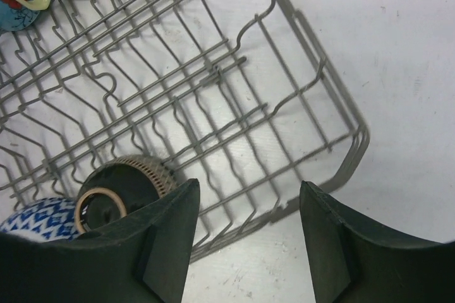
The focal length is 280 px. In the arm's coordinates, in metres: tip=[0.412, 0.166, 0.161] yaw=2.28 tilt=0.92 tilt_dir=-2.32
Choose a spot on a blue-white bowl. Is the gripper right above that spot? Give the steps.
Blue-white bowl: at (42, 222)
Going straight down, the gripper lands at: (270, 172)
Gap right in the picture ≈ -0.225 m
Gap up in the picture ≈ -0.050 m
Picture right, in the arm's axes = (cos(yaw), sin(yaw)) = (cos(2.28), sin(2.28)) = (-0.651, 0.759)
Picture up, in the arm's axes = (-sin(yaw), cos(yaw)) = (-0.759, -0.651)
Move = gap right · picture right + gap up · picture up = -0.225 · (-0.651, 0.759) + (-0.050) · (-0.759, -0.651) = (0.184, -0.138) m
Target = tip + move = (0.412, 0.166) + (0.184, -0.138) = (0.596, 0.028) m
Distance to move = √(0.184² + (-0.138)²) = 0.230 m
Lined up (within 0.02 m)? 0.230 ≥ 0.02, so no
